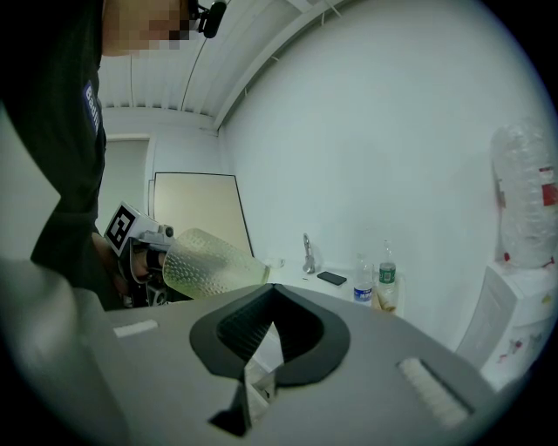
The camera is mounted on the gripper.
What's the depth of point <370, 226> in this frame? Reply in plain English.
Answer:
Measured from the camera, point <370, 226> is 56.7 centimeters away.
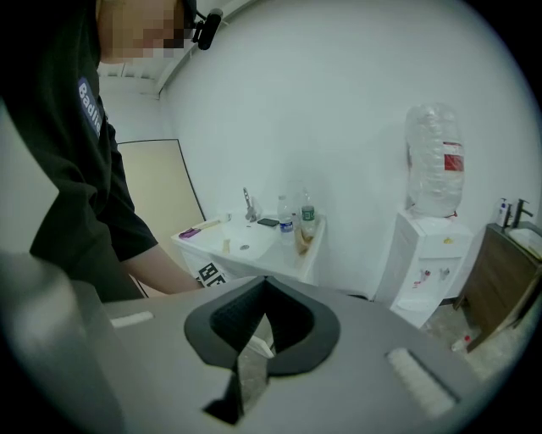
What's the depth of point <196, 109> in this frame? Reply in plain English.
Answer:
Measured from the camera, point <196, 109> is 96.1 centimeters away.
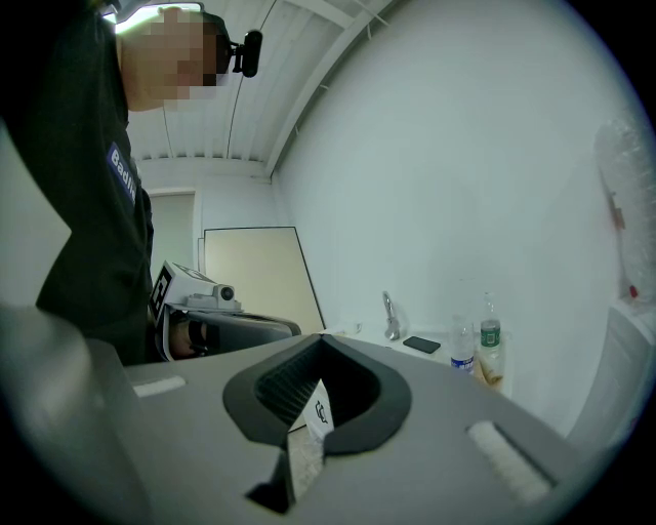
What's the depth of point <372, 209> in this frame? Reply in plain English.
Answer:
Measured from the camera, point <372, 209> is 83.0 centimeters away.
